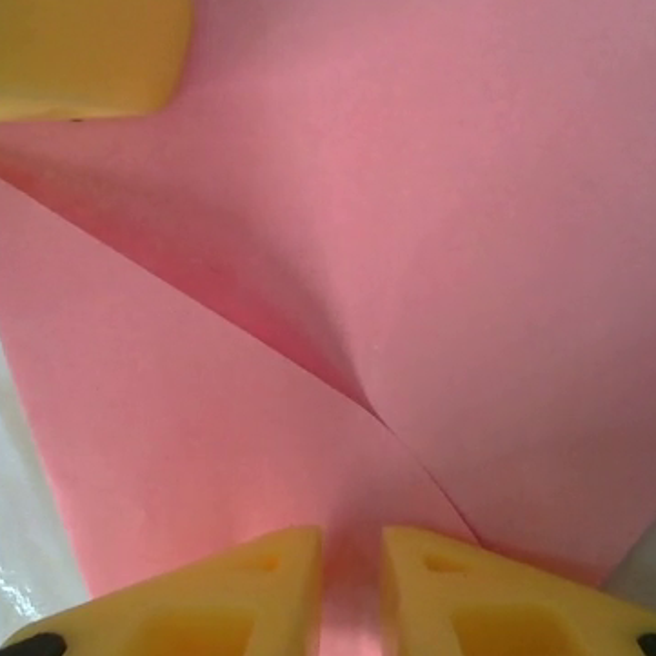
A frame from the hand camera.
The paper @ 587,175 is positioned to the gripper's right.
